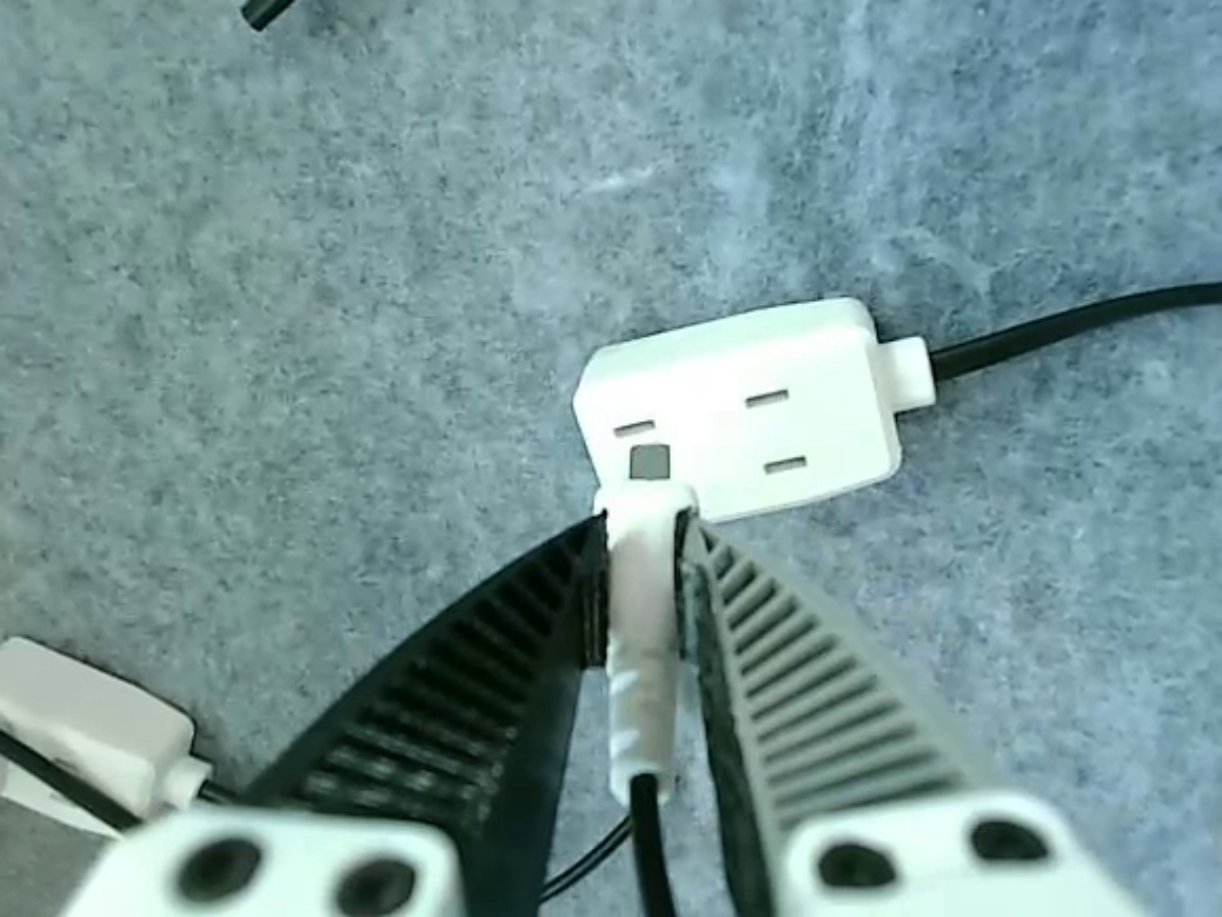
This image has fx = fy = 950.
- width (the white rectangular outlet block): 33 millimetres.
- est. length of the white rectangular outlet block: 57 millimetres.
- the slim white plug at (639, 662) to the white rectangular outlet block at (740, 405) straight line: 43 millimetres.
